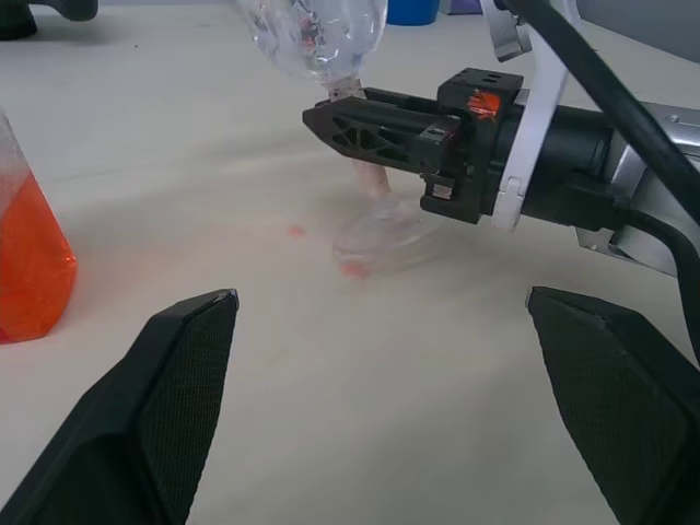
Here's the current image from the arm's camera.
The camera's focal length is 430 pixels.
**Question:** Estimate how far from the lens the surface at x=147, y=384 is.
A) 6.2 cm
B) 12.9 cm
**Answer:** A) 6.2 cm

**Question:** Length of the straight line joining the surface at x=301, y=341 and the surface at x=147, y=384?
A) 6.6 cm
B) 20.0 cm
C) 9.5 cm
D) 13.8 cm
**Answer:** D) 13.8 cm

**Question:** what depth is the surface at x=545, y=156 at
A) 16.3 cm
B) 11.2 cm
**Answer:** A) 16.3 cm

**Question:** What distance separates the surface at x=301, y=341 from the camera?
A) 19.9 cm
B) 40.4 cm
**Answer:** A) 19.9 cm

**Question:** Distance of the surface at x=601, y=164 from the lens?
A) 6.0 cm
B) 25.7 cm
C) 9.7 cm
D) 15.8 cm
**Answer:** D) 15.8 cm

**Question:** Compared with the surface at x=592, y=159, is the surface at x=676, y=502 closer to the camera?
A) No
B) Yes
**Answer:** B) Yes

**Question:** I need to know if the surface at x=146, y=407 is closer than 15 cm to the camera.
A) No
B) Yes
**Answer:** B) Yes

